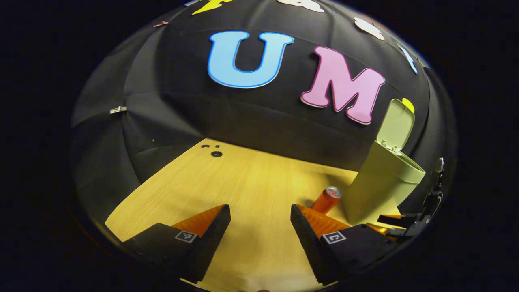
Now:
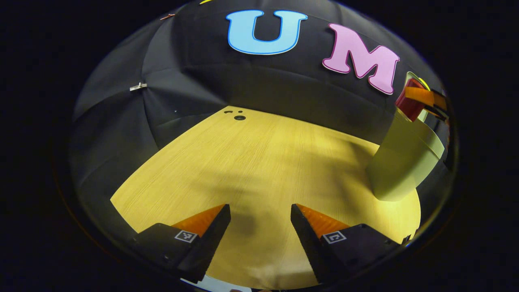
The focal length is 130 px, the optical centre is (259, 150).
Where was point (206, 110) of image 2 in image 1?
[184, 141]
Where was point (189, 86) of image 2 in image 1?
[168, 115]
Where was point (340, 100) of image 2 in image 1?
[316, 134]
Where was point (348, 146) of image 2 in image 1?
[324, 178]
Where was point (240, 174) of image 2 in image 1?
hidden
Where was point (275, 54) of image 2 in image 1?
[253, 88]
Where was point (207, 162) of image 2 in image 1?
[186, 204]
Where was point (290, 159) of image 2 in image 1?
[265, 200]
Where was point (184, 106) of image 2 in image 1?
[162, 135]
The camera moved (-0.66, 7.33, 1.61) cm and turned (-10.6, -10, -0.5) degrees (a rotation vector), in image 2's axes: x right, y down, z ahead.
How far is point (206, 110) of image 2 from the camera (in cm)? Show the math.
Same point in image 1: (184, 141)
Lens distortion: too large to triangulate
Estimated depth ≈ 64.6 cm
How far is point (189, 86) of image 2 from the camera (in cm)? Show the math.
Same point in image 1: (168, 115)
Lens distortion: too large to triangulate
Estimated depth ≈ 54.4 cm
